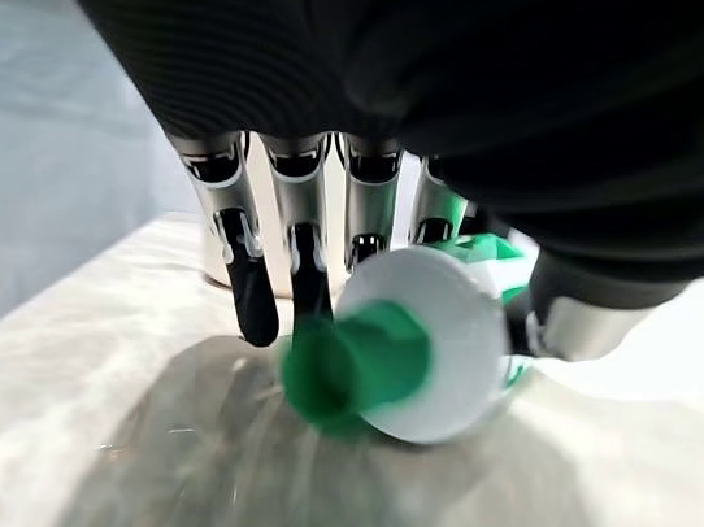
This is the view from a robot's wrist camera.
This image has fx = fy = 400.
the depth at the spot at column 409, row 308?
Approximately 0.132 m.
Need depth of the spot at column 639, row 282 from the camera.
About 0.072 m.
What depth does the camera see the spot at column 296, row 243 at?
Somewhere near 0.156 m.
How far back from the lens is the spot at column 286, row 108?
About 0.080 m.
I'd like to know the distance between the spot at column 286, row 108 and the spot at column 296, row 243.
Roughly 0.079 m.
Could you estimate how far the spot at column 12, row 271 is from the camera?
That's 0.458 m.
